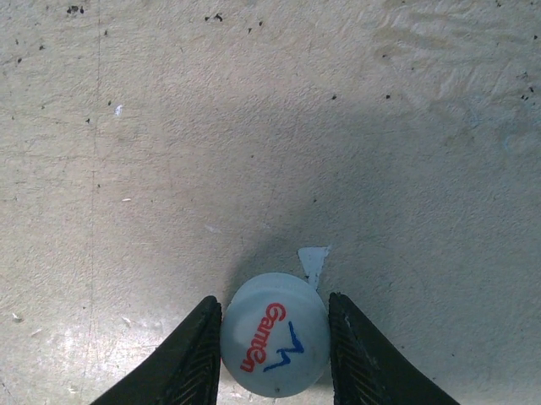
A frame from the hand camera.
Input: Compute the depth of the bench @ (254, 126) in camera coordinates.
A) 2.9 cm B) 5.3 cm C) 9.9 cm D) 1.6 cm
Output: C
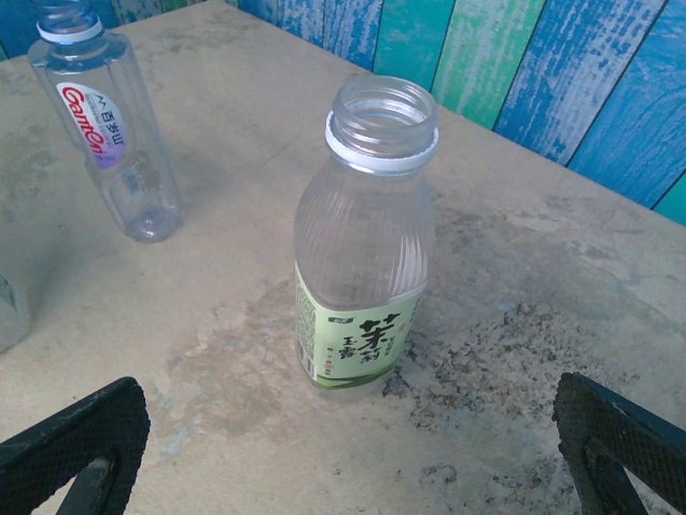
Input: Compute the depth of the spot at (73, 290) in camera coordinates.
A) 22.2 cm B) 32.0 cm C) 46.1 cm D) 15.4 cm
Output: B
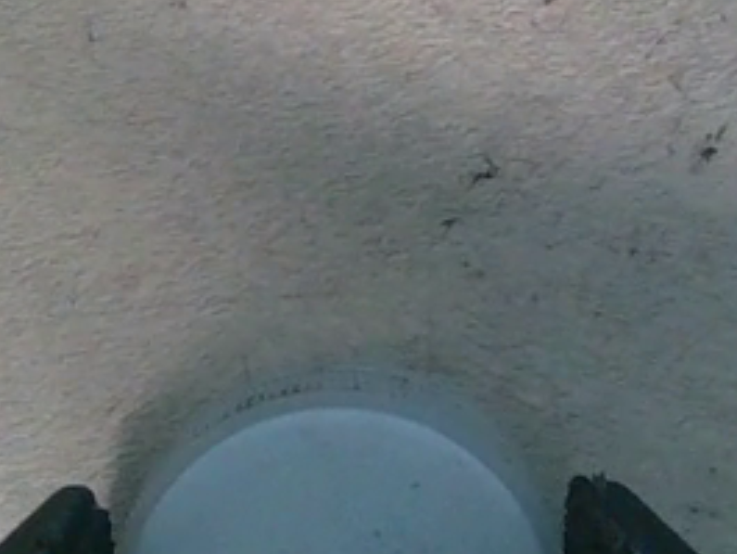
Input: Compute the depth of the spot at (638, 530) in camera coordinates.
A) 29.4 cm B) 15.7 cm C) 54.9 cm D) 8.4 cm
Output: D
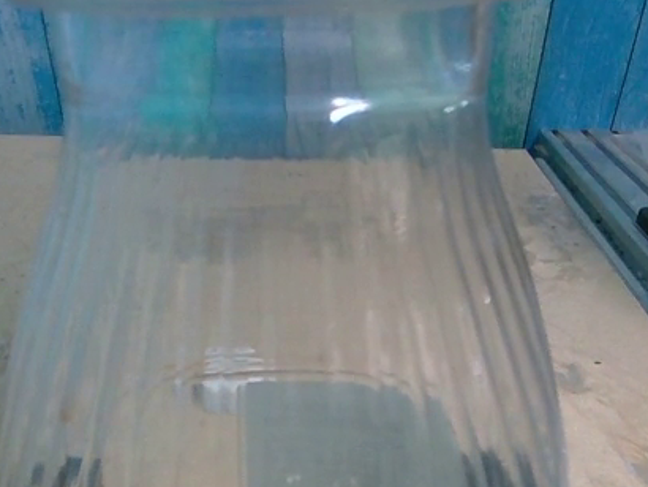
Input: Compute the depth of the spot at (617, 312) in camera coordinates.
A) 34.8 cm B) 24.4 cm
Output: A
